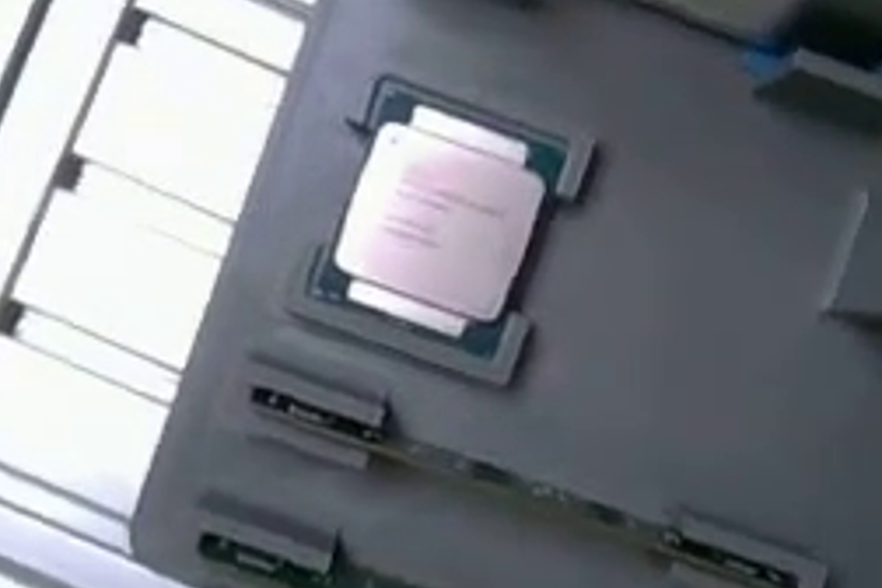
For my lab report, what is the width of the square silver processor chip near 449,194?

4.3 centimeters

